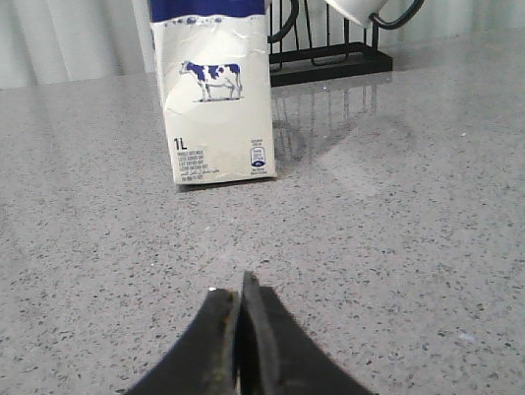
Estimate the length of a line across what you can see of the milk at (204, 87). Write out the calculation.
Physical span ≈ 7.3 cm
Edge pixels: (158, 90), (270, 85)
Apparent span = √((270 − 158)² + (90 − 85)²) = 112 px
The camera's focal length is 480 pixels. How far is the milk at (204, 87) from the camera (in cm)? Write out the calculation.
Distance = focal length × physical span ÷ apparent span = 480 × 7.3 ÷ 112 = 31.3 cm
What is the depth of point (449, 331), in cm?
19.7
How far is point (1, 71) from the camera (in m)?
0.75
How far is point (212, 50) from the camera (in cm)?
30.1
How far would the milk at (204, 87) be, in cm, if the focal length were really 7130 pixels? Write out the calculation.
Distance = focal length × physical span ÷ apparent span = 7130 × 7.3 ÷ 112 = 464.7 cm
